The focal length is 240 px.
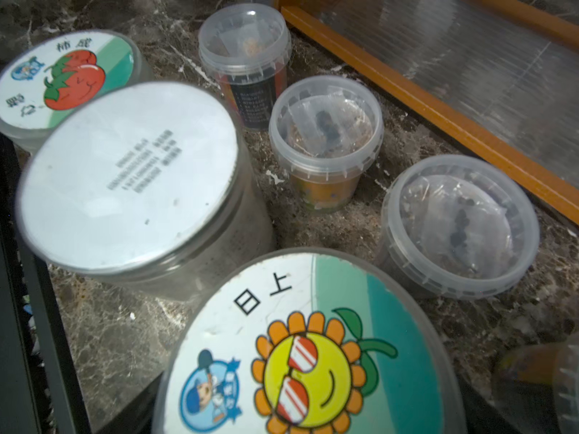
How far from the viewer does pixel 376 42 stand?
270 mm

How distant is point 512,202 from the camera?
0.372 ft

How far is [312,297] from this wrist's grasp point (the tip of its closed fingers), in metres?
0.032

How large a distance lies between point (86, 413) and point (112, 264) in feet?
0.447

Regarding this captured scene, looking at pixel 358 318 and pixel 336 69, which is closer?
pixel 358 318

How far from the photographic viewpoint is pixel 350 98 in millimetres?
154

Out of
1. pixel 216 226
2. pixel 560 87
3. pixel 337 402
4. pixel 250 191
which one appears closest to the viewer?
pixel 337 402

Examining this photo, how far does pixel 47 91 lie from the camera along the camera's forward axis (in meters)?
0.145

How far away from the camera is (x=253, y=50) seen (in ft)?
0.613

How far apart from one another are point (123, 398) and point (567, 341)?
236 mm

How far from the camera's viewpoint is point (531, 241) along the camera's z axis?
3.98 inches

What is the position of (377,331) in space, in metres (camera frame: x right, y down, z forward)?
(0.027, 0.033, 0.072)

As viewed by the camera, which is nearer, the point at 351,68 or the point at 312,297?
the point at 312,297

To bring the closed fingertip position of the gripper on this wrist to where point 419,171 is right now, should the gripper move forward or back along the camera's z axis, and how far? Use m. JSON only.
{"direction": "forward", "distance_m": 0.031}

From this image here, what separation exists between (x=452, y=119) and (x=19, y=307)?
1.156 ft

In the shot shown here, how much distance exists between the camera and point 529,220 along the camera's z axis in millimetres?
107

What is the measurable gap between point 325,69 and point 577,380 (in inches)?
11.03

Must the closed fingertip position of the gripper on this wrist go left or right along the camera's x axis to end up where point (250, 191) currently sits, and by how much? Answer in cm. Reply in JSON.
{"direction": "left", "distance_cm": 2.4}

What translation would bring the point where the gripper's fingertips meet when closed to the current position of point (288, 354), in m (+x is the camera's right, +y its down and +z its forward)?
(-0.007, -0.015, -0.023)

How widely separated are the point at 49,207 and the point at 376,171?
0.642 feet

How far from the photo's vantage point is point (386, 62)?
10.06 inches

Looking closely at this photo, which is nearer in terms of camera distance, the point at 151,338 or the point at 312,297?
the point at 312,297

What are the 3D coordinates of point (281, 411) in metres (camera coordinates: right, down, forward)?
(-0.002, 0.048, 0.063)

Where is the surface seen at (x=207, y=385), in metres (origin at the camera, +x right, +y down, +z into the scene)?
(-0.022, 0.044, 0.068)

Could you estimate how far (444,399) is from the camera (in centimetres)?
6.2

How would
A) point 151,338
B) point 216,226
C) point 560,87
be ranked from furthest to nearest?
point 560,87, point 151,338, point 216,226

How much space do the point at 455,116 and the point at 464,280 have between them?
148mm
